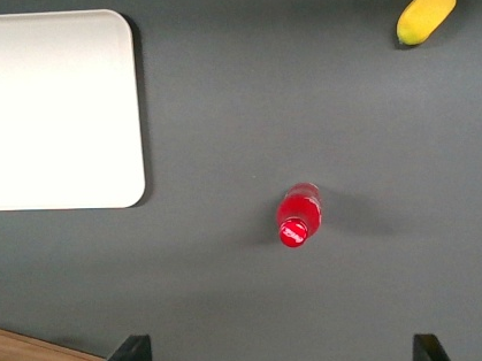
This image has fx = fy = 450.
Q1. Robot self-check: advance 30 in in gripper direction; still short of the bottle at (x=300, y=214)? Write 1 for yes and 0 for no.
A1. 0

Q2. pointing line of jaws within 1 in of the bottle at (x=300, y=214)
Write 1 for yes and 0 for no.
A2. 1

